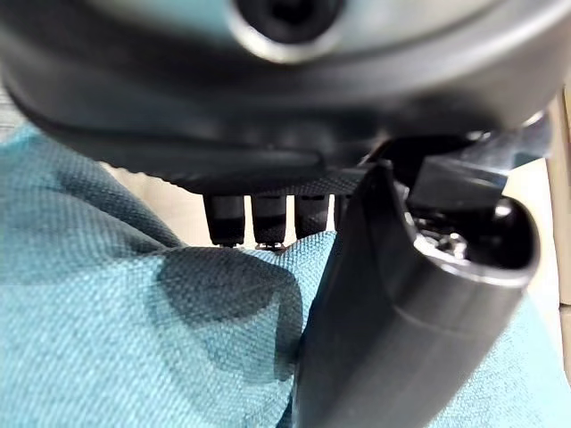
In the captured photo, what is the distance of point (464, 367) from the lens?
6.6 centimetres

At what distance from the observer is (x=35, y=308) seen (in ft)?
0.257

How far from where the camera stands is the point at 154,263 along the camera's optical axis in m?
0.089

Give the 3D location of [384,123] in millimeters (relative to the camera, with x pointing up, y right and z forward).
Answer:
(21, 18, 55)

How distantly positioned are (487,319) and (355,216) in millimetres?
36

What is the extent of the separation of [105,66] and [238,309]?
0.232 feet

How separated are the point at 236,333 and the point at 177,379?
0.075ft

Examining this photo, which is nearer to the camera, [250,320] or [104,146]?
[104,146]

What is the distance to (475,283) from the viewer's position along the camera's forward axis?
2.06 inches

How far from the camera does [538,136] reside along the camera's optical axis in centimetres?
6.2

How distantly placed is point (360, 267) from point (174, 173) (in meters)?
0.057

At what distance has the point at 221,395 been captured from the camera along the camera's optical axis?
88 millimetres

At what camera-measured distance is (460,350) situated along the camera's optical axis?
6.3 centimetres

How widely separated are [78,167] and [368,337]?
0.114m

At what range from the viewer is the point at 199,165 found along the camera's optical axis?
0.070m

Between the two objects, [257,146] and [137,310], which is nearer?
[257,146]

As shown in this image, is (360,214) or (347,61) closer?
(347,61)

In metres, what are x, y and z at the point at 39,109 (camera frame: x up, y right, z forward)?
(0.023, -0.052, 0.054)

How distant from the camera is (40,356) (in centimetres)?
7.6

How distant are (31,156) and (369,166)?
12.0 cm

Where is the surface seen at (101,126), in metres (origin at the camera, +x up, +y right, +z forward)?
(0.021, -0.041, 0.057)
